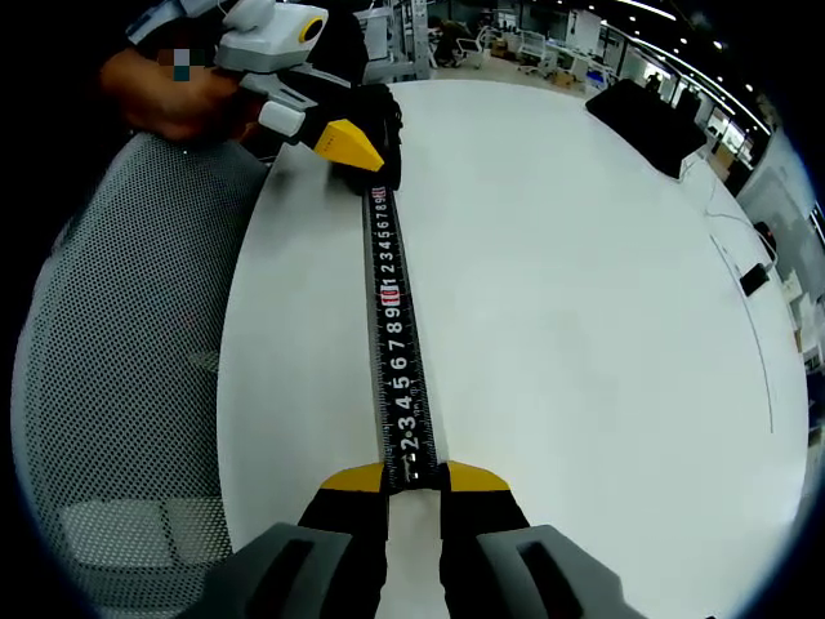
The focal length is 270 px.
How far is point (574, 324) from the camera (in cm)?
15.4
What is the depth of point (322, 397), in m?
0.144
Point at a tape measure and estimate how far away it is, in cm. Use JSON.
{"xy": [410, 463], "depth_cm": 10.5}
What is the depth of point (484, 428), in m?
0.134
